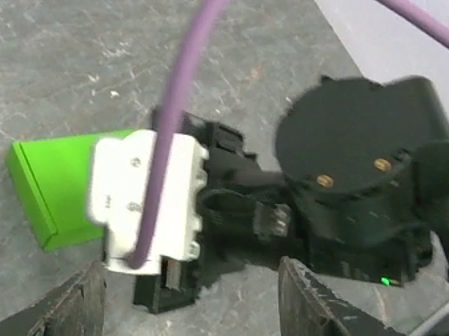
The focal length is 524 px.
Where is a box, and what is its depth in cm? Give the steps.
Pixel: (63, 189)
Endpoints: (68, 137), (80, 243)
Size in pixels = sqrt((80 - 68)**2 + (243 - 137)**2) = 107 px
Actual size ~ 8.7 cm
Distance = focal length * actual size / size in pixels = 524 * 8.7 / 107 = 42.6 cm
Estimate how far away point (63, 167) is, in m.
0.41
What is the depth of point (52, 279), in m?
0.39
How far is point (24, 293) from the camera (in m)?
0.37
